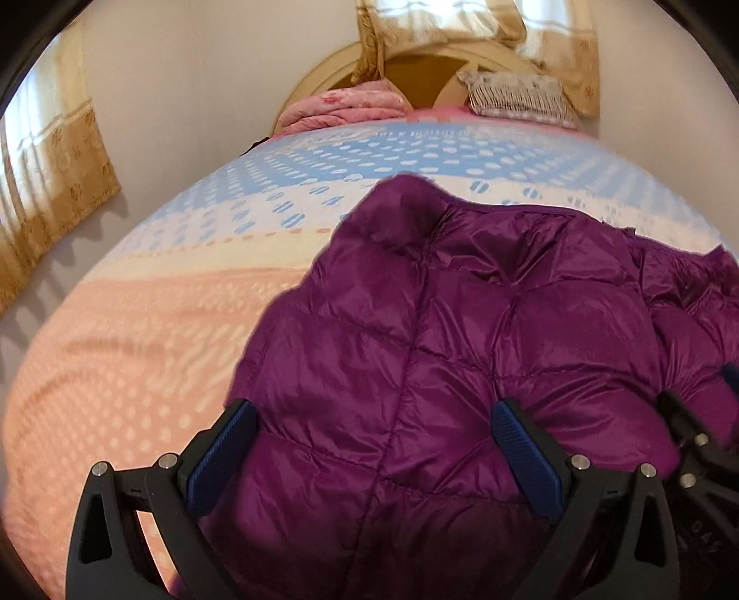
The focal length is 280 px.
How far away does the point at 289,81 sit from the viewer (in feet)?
4.11

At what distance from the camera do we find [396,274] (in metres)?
0.14

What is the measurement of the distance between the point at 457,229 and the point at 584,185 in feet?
1.32

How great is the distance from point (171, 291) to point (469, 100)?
63.79 inches

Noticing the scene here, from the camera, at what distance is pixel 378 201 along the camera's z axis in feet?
0.54

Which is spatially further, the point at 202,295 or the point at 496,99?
the point at 496,99

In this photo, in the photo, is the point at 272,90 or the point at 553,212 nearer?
the point at 553,212

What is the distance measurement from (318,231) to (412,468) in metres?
0.25

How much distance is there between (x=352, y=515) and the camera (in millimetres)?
79

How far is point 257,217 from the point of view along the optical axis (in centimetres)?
34.3

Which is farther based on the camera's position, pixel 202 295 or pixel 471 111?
pixel 471 111

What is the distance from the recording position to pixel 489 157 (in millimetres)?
444

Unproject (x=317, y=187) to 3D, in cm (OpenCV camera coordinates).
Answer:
(-8.1, -19.4, 38.5)

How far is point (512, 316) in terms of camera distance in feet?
0.38

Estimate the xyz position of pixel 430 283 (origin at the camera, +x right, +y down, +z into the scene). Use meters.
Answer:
(0.029, -0.017, 0.140)

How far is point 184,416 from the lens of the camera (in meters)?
0.14

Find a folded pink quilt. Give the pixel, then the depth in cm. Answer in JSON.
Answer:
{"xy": [342, 109], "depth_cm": 97.7}

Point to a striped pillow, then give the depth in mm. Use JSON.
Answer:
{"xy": [522, 99], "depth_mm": 914}

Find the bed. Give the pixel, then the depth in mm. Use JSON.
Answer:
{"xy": [139, 351], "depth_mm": 189}

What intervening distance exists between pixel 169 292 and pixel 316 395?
0.25m
